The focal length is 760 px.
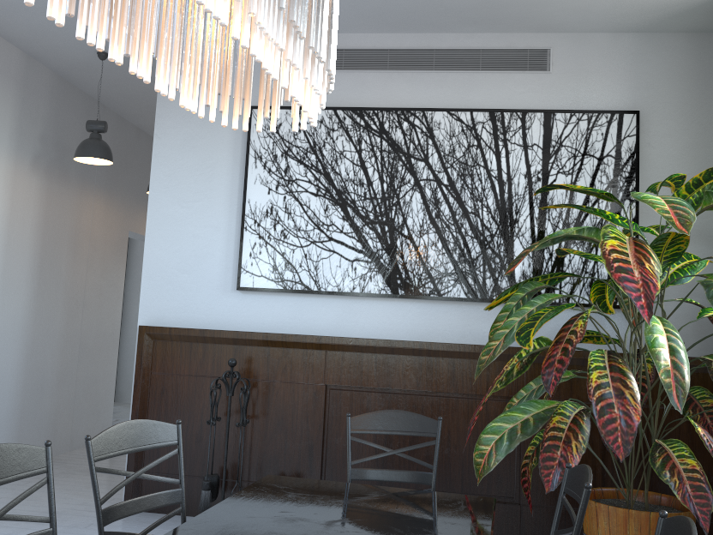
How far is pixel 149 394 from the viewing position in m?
5.13

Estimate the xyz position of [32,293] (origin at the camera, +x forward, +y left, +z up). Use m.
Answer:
(6.23, 2.68, -0.22)

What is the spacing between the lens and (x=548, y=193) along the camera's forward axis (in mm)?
4925

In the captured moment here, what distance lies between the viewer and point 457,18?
487 centimetres

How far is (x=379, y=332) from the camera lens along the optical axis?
5.02 meters

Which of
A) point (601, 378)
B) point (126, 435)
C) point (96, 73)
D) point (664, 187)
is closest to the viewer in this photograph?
point (126, 435)

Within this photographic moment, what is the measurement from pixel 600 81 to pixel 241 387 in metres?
3.11

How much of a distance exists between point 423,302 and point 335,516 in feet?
8.75

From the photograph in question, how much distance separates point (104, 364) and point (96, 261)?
1090 millimetres

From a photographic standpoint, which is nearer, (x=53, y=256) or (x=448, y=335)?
(x=448, y=335)

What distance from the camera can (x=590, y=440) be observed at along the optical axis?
15.7 feet

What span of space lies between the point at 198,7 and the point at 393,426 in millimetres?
2212

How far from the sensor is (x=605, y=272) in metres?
4.85

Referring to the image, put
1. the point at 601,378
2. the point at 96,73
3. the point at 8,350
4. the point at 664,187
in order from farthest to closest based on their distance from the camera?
the point at 96,73, the point at 8,350, the point at 664,187, the point at 601,378

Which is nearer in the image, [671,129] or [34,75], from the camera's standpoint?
[671,129]

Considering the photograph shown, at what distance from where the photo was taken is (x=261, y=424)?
16.5 feet

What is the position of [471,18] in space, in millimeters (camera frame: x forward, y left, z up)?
(4862, -746, 1610)

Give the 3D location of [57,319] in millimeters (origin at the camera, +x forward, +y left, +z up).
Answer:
(6678, 2640, -458)

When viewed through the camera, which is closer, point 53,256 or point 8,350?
point 8,350

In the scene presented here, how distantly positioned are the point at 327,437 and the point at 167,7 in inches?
159

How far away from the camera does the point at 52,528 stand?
203 centimetres

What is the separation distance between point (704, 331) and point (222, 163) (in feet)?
10.9

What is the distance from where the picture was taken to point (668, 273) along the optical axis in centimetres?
373
